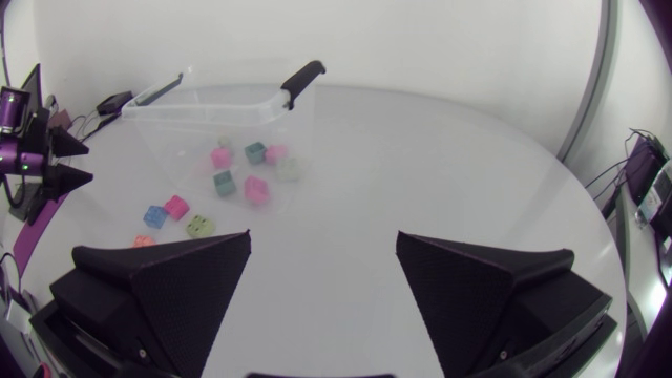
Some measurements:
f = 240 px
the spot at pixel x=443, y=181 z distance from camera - 14.9 in
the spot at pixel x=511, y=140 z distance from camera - 18.9 in
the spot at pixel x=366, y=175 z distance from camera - 15.4 in
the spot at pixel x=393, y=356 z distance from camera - 7.4 in
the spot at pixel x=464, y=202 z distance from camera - 13.4 in
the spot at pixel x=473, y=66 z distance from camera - 21.6 in
